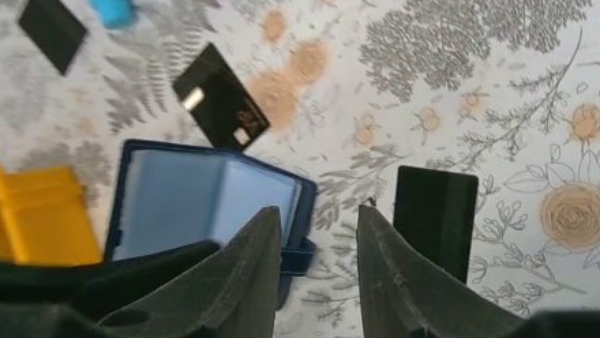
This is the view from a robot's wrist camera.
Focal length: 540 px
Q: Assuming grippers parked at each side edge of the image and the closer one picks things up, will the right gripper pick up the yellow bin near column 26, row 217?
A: No.
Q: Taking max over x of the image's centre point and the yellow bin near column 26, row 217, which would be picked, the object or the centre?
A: The centre.
